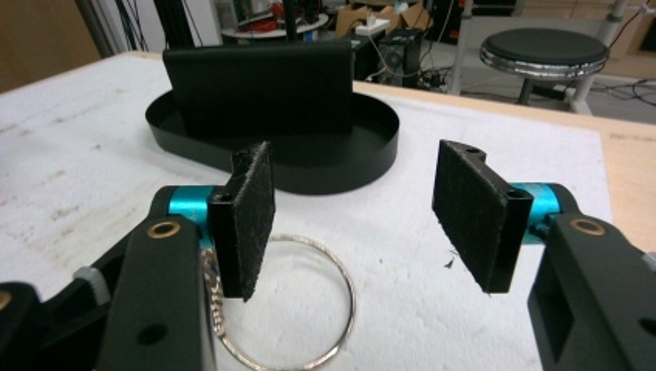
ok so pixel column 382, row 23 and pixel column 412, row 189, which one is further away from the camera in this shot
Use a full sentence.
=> Out of pixel column 382, row 23 and pixel column 412, row 189, the one further from the camera is pixel column 382, row 23.
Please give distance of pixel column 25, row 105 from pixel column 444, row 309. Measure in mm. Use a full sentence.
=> Pixel column 444, row 309 lies at a distance from pixel column 25, row 105 of about 622 millimetres.
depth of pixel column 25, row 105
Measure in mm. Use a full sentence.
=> The image puts pixel column 25, row 105 at a depth of 492 millimetres.
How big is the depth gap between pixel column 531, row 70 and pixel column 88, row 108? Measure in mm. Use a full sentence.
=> With pixel column 88, row 108 set to zero depth, pixel column 531, row 70 sits at 395 millimetres.
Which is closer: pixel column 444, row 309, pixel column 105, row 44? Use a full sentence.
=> Pixel column 444, row 309 and pixel column 105, row 44 differ in depth, and the closer of them is pixel column 444, row 309.
